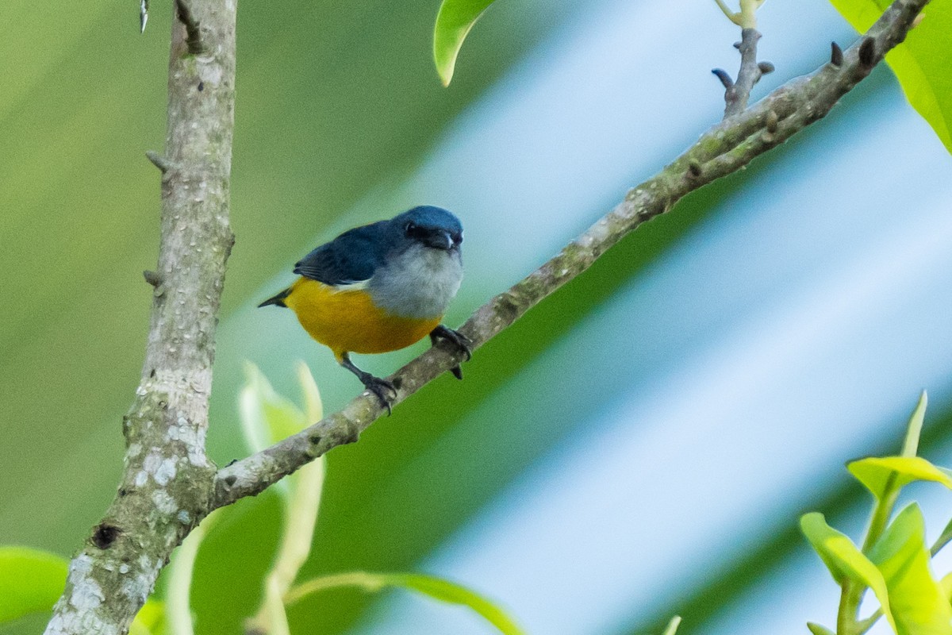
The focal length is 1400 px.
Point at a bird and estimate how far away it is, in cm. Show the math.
Position in the image: (381, 290)
Edge pixels: (308, 331), (462, 242)
Span in pixels = √((462 − 308)² + (331 − 242)²) = 178 px
Actual span ≈ 6.6 cm
Distance = focal length × actual span / span in pixels = 1400 × 6.6 / 178 = 51.9 cm
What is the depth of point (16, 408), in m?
0.595
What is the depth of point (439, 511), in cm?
53.7
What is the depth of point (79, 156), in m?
0.594
